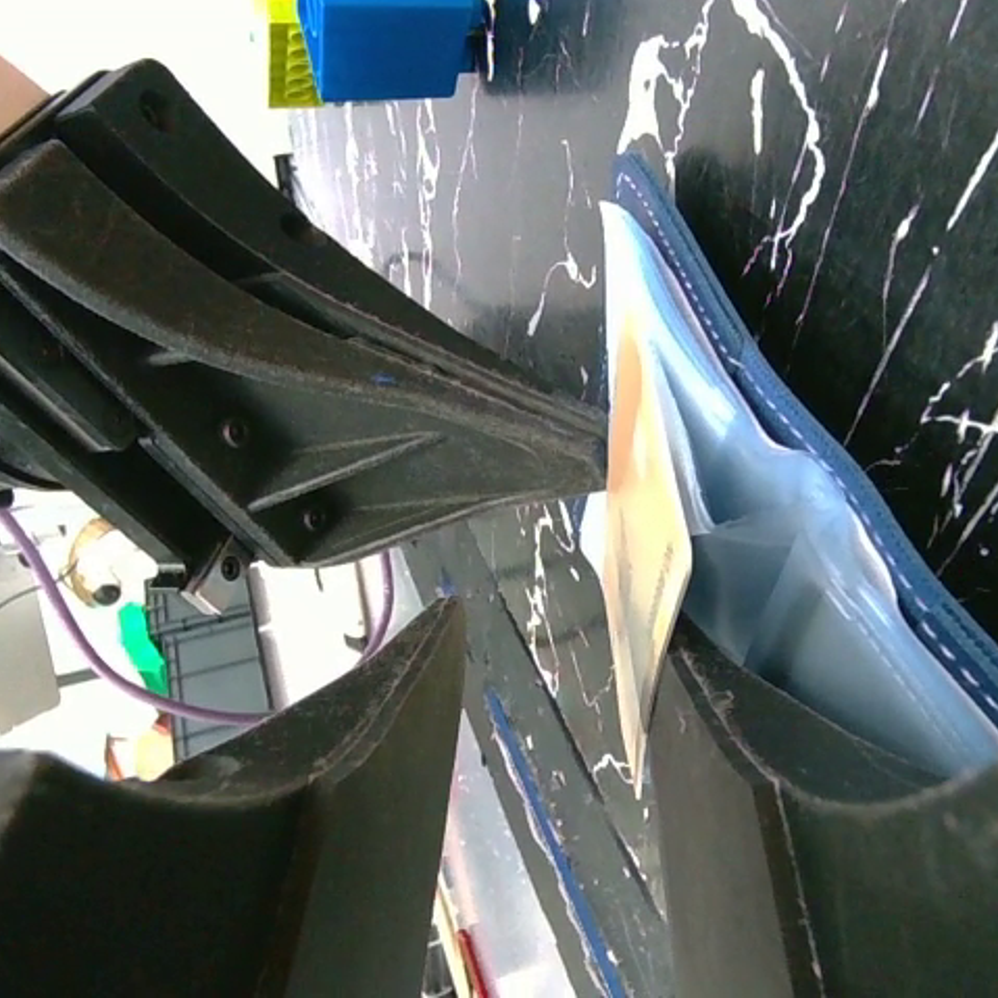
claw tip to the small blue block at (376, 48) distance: 15.7 cm.
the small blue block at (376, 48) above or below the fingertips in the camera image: Above.
